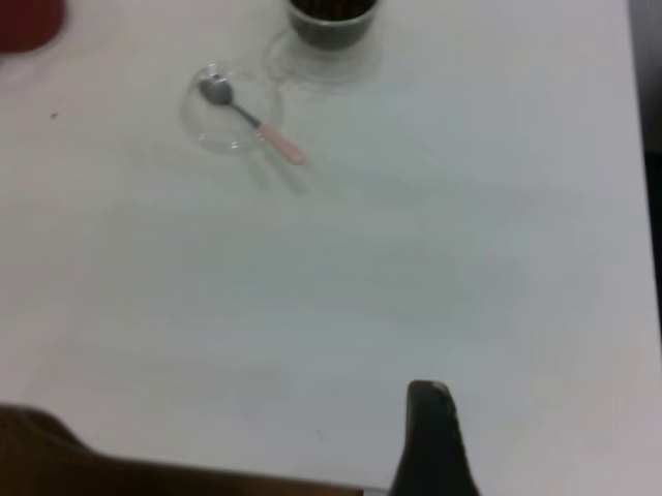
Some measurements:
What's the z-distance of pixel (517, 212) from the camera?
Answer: 51.4 centimetres
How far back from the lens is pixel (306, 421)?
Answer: 43.5 centimetres
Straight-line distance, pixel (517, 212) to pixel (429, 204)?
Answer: 7.2 centimetres
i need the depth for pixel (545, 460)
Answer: 43.3 centimetres
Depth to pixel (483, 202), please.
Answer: 51.7 centimetres
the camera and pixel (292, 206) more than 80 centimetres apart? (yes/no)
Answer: no
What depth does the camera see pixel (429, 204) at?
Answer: 51.4 centimetres
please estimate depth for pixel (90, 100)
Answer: 53.8 centimetres
